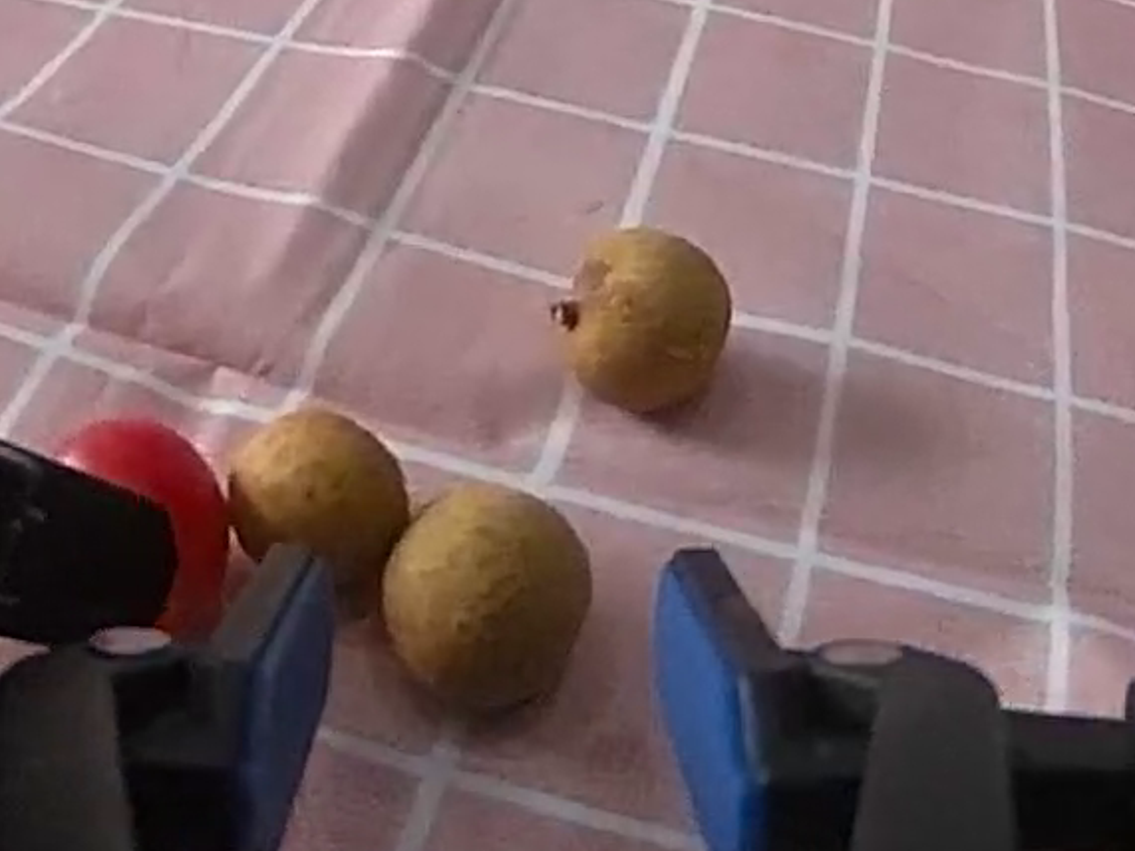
The yellow fruit at 482,589 has a width of 1.0 inches.
In camera coordinates, the yellow fruit at 482,589 has a depth of 6.8 inches.
